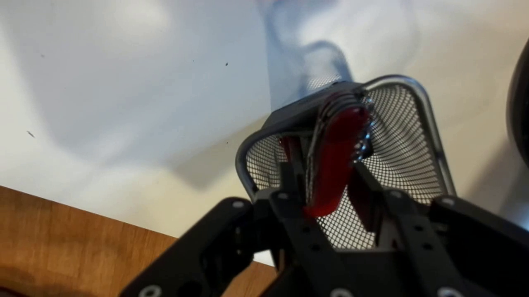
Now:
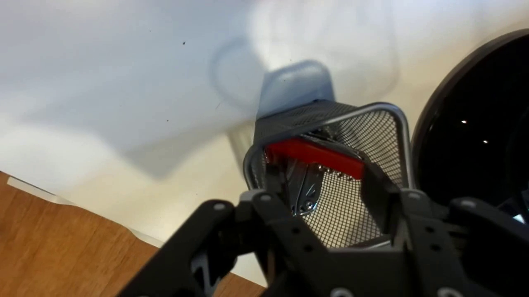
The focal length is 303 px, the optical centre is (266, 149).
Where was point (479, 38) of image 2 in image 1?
out of view
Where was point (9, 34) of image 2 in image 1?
[79, 97]
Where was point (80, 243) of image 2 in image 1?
hidden
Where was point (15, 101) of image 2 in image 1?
[97, 153]
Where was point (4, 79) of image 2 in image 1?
[84, 136]
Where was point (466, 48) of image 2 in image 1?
out of view
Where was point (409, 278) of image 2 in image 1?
on the gripper
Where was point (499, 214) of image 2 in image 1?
on the gripper
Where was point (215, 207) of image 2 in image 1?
on the gripper
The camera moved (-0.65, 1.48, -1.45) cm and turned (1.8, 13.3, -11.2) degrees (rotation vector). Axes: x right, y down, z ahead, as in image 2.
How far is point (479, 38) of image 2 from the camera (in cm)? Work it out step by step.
In image 1: out of view, so can't triangulate
Estimated depth ≈ 28.1 cm
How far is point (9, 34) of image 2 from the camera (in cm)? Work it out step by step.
In image 1: (79, 97)
Lens distortion: small
Without the rotation = (79, 97) rotated by (-1.8, -13.3, 11.2) degrees = (-17, 48)
Parallax in x = -17 − 9 = -26 px
Pixels from centre = -17 − 266 = -283 px
Depth = (focal length × move right − pixels from centre × move ahead) ÷ parallax = (303 × (-0.65) − (-283) × (-1.45)) ÷ (-26) = (-196.95 − 410.35) ÷ (-26) = -607.3 ÷ (-26) = 23.4 cm
